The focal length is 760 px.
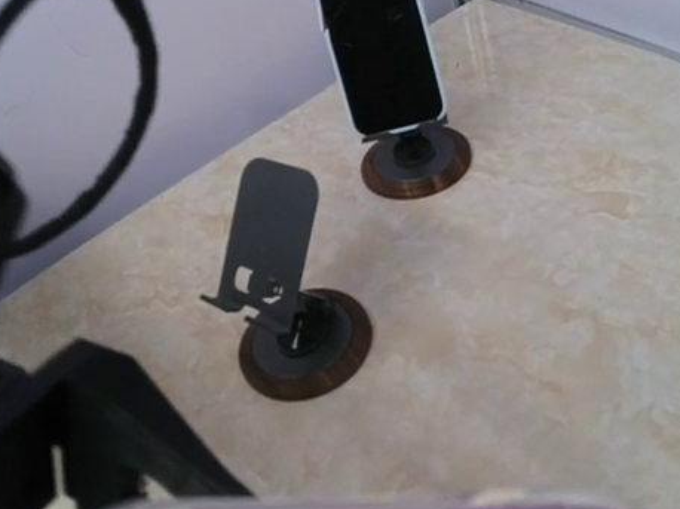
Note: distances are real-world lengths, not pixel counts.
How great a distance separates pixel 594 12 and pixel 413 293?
0.413 metres

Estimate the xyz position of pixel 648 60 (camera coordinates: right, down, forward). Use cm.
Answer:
(28.4, -17.8, 65.3)

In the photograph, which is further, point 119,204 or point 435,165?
point 119,204

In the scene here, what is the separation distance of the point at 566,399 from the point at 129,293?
1.167ft

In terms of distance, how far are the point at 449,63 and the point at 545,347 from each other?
0.367 meters

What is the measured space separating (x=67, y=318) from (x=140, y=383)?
449 millimetres

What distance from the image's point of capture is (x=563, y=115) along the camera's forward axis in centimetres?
62.8

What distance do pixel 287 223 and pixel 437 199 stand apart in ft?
0.602

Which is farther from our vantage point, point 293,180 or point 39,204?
point 39,204

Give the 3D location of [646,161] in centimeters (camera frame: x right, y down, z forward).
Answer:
(23.8, -7.2, 56.0)

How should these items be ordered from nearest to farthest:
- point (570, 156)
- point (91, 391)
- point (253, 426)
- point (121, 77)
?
point (91, 391) → point (253, 426) → point (570, 156) → point (121, 77)

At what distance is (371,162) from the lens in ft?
2.079

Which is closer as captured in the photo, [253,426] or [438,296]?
[253,426]

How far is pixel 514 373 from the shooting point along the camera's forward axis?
18.05 inches

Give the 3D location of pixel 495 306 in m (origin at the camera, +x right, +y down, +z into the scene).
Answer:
(0.104, 0.035, 0.501)

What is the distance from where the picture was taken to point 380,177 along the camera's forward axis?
24.34 inches

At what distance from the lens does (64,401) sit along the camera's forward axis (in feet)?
0.611

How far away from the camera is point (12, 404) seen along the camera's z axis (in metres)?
0.173

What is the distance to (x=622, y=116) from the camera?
23.89 inches

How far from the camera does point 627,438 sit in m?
0.406

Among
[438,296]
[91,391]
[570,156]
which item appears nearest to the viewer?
[91,391]

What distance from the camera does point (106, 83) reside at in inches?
26.11

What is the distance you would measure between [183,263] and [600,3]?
0.490m
